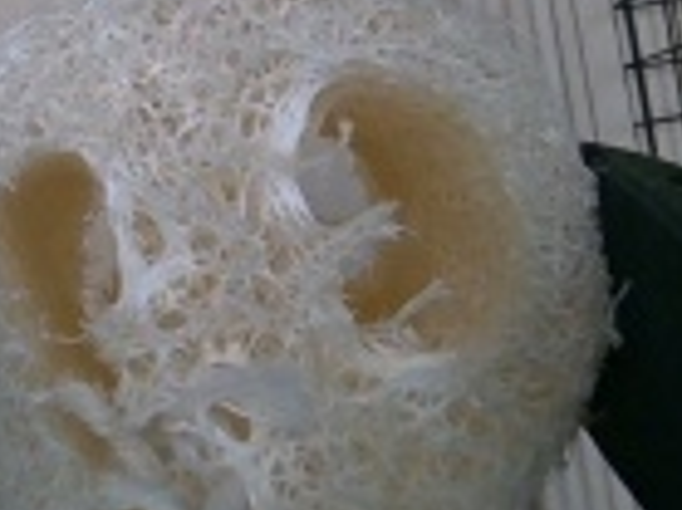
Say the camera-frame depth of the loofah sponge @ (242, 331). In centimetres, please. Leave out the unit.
8.0
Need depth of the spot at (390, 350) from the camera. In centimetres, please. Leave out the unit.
8.3
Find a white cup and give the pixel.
can't see any white cup
